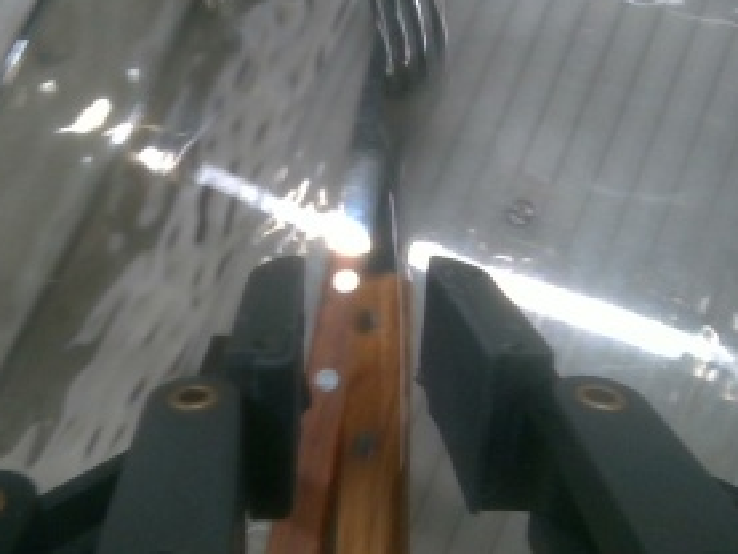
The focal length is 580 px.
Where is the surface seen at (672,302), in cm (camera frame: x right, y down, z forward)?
(8.1, 0.7, 16.5)

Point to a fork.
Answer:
[376, 211]

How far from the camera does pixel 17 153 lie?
0.393 ft

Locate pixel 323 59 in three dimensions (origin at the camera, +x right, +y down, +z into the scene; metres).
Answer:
(-0.015, -0.071, 0.186)

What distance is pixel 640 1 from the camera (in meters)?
0.183

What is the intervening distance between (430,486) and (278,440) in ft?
0.314

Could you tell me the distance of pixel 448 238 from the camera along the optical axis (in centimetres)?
17.3

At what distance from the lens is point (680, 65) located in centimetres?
17.7

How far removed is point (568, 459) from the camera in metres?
0.065

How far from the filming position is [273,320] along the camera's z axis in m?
0.082

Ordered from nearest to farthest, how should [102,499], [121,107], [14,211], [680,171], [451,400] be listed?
1. [102,499]
2. [451,400]
3. [14,211]
4. [121,107]
5. [680,171]

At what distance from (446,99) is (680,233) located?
0.076m

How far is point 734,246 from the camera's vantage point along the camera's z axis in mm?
166

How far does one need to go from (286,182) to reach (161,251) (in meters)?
0.044

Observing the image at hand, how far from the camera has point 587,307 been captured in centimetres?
16.6

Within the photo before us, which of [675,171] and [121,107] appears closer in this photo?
[121,107]

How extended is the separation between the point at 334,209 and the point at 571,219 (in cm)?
6.8

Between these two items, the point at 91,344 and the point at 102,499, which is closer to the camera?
the point at 102,499
